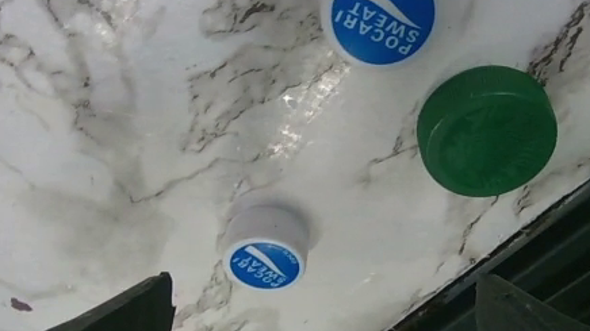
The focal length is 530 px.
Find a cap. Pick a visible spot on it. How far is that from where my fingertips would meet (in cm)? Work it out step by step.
Where the fingertips would meet: at (322, 290), depth ≈ 14.9 cm
Cap: at (489, 122), depth ≈ 14.9 cm
Ahead = object depth − fingertip depth = 14.9 − 14.9 = 0.0 cm
Right of the fingertips ≈ 4.7 cm
Down from the fingertips ≈ -4.7 cm
Distance = √(ahead² + right² + down²) = √(0.0² + 4.7² + (-4.7)²) = 6.6 cm
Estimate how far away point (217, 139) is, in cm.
16.8
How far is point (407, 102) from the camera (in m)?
0.16
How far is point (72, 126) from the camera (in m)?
0.16
